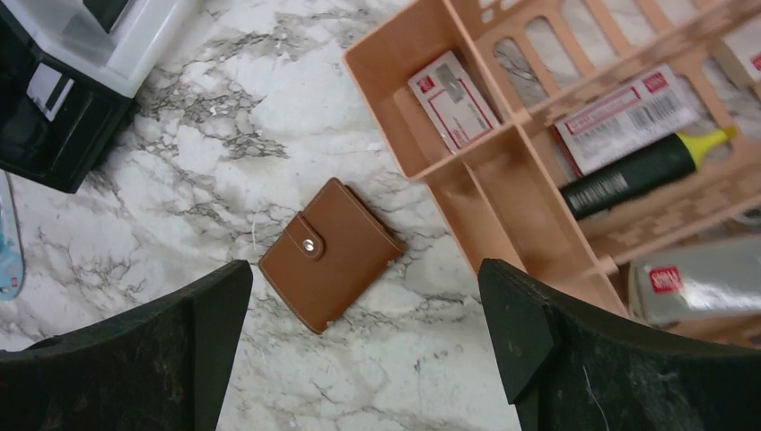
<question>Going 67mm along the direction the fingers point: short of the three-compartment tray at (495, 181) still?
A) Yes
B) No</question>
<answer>A</answer>
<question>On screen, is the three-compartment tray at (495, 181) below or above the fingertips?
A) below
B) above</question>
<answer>B</answer>
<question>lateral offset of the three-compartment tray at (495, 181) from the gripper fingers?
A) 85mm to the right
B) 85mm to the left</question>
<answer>A</answer>
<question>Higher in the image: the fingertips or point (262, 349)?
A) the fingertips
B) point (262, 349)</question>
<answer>A</answer>
